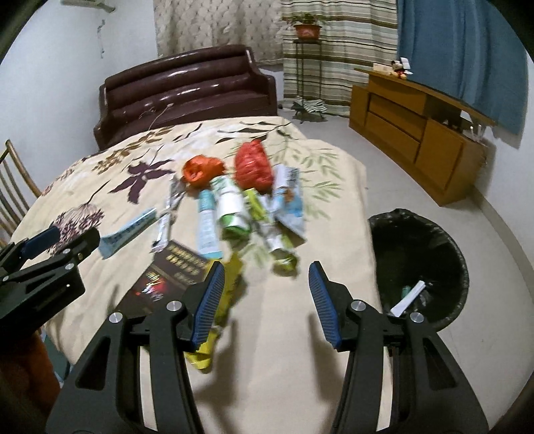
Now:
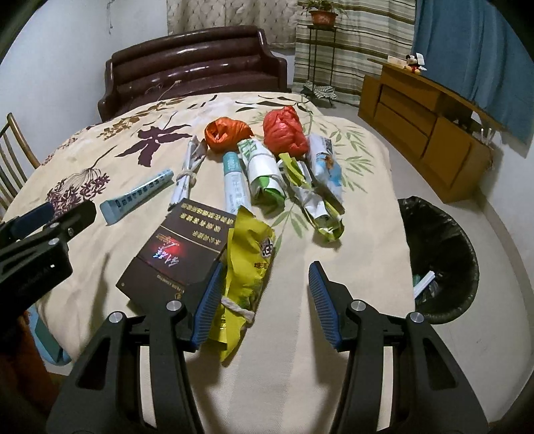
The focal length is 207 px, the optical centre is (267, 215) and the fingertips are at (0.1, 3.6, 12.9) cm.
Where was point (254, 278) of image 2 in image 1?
[222, 308]
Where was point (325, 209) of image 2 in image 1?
[281, 242]
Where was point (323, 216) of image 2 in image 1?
[277, 249]
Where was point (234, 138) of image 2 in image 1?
[208, 175]
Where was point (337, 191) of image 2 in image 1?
[298, 222]
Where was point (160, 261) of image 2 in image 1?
[148, 296]
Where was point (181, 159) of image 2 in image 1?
[164, 196]
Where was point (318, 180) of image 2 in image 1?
[275, 216]
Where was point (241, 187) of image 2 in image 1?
[211, 224]
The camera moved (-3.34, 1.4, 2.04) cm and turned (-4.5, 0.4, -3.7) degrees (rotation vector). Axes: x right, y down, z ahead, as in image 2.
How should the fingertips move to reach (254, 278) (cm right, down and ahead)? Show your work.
Same point in image 1: (222, 308)
Lens distortion: too large to triangulate
Estimated depth: about 11.2 cm
Right of the camera = (x - centre x) * depth / focal length = (254 - 267) * 11.2 / 207 = -0.7 cm
Down from the camera = (y - centre y) * depth / focal length = (278 - 215) * 11.2 / 207 = 3.4 cm
Offset = (right, down, depth) - fingertips = (-0.7, 3.4, 11.2) - (0.1, 3.6, 12.9) = (-0.8, -0.2, -1.7) cm
Between the fingers? yes
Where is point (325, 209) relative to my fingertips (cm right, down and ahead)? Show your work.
Same point in image 1: (281, 242)
Lens distortion: small
With the camera's turn undone = (281, 242) rotated by (4.5, -0.4, 3.7) degrees = (278, 226)
Parallax in x = 278 - 325 = -47 px
Pixels from centre = 278 - 267 = 11 px
Depth = (focal length * move right - pixels from centre * move ahead) / parallax = (207 * (-3.34) - 11 * 2.04) / (-47) = (-691.38 - 22.44) / (-47) = -713.82 / (-47) = 15.2 cm
Right of the camera: about 4.4 cm
Down from the camera: about -0.5 cm
Offset = (right, down, depth) - fingertips = (4.4, -0.5, 15.2) - (0.1, 3.6, 12.9) = (4.3, -4.1, 2.3) cm
Between the fingers? no
